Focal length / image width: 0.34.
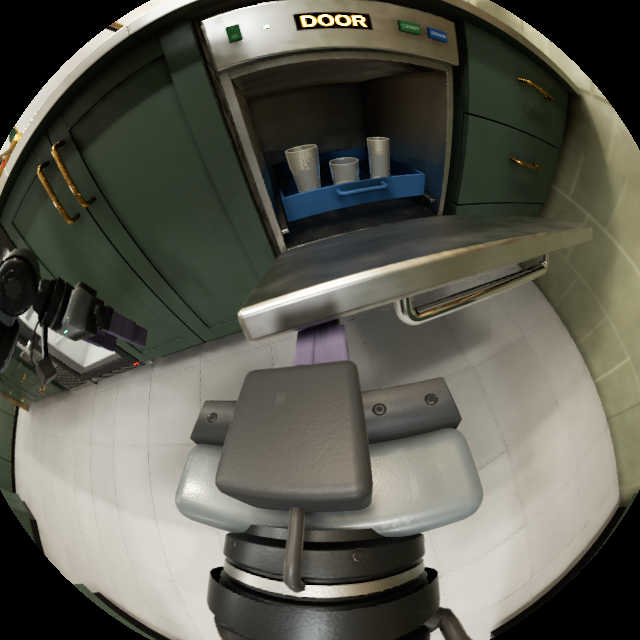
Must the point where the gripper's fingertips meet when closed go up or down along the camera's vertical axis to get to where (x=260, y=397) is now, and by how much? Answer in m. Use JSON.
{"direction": "down", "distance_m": 0.019}

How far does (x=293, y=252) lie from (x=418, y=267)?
0.958 ft

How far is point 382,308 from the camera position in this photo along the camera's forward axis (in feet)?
2.463

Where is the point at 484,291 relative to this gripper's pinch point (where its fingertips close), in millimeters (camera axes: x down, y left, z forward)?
(-28, -157, 12)

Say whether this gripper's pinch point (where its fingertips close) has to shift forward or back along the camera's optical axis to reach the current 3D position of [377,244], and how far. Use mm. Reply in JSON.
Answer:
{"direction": "forward", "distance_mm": 33}

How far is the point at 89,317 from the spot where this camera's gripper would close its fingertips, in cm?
29.1

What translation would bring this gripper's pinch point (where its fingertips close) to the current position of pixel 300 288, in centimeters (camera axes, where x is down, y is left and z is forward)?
(-1.6, 1.4, -4.7)

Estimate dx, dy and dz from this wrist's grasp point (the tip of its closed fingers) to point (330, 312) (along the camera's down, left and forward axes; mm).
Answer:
(-4, -2, -45)

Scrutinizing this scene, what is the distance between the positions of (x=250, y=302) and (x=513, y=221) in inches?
13.22

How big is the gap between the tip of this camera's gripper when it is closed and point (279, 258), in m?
0.213

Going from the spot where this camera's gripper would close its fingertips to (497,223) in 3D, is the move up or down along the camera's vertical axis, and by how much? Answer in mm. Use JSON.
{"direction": "up", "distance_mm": 120}

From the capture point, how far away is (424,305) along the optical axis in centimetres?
17.4

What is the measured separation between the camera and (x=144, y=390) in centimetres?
71.4

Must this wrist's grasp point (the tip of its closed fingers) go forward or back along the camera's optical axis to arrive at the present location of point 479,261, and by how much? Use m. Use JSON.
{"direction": "back", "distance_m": 0.047}

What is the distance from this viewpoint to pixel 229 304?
0.572 m

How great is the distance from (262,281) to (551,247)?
0.894 ft

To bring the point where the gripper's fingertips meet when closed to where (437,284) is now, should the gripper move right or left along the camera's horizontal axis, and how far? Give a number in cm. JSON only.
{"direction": "right", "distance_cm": 6.5}

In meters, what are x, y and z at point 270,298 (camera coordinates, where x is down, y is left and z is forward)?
(-0.011, 0.026, 0.111)

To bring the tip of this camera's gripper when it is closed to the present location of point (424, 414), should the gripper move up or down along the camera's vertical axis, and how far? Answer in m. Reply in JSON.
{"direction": "down", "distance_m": 0.030}

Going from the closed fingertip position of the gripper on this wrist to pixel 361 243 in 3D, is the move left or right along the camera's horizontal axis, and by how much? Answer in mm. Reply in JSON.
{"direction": "right", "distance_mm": 42}
